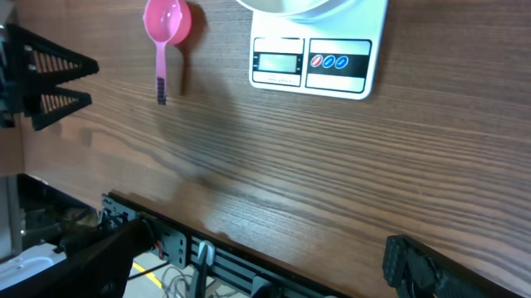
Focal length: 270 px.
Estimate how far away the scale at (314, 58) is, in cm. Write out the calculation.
Physical size: about 15.1 cm
Edge pixels: (250, 35), (377, 50)
Size in the image = sqrt((377 - 250)^2 + (50 - 35)^2) = 128 px
Distance = focal length * physical size / size in the image = 270 * 15.1 / 128 = 31.9 cm
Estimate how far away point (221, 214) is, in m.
0.43
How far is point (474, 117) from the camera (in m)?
0.26
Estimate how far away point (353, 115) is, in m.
0.31
